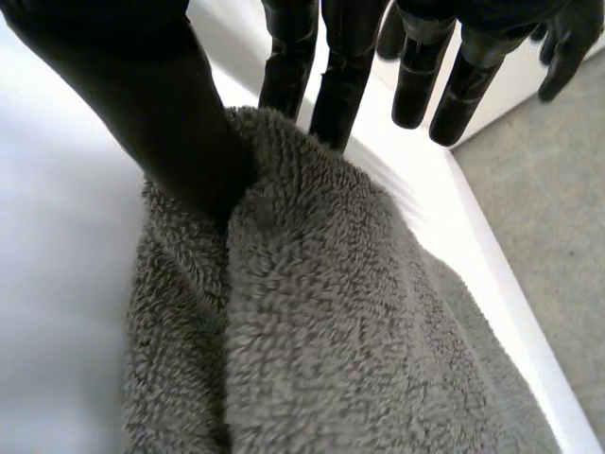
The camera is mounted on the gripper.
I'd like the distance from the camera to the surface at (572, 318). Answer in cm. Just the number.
57.5
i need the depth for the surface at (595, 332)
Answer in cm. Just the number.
54.8
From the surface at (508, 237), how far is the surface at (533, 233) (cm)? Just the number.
4.5
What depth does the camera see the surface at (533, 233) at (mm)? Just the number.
652
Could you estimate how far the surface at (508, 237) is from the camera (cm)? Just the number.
68.7
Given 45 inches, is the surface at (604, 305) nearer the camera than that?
Yep
